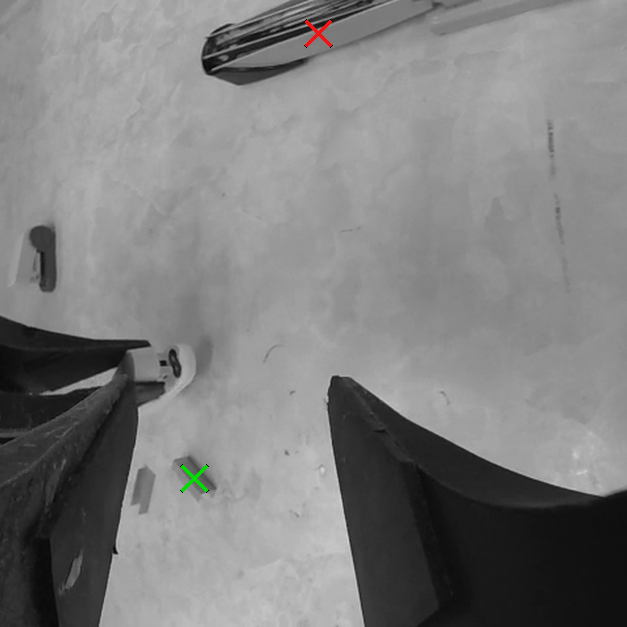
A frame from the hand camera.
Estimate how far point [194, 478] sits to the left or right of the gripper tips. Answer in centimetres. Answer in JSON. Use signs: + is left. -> {"left_cm": 3.3}
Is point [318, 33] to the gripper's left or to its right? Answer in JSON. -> {"estimate": "right"}
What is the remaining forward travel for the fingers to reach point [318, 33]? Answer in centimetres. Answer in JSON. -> {"estimate_cm": 18.6}
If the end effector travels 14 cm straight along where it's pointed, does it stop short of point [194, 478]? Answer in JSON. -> {"estimate": false}
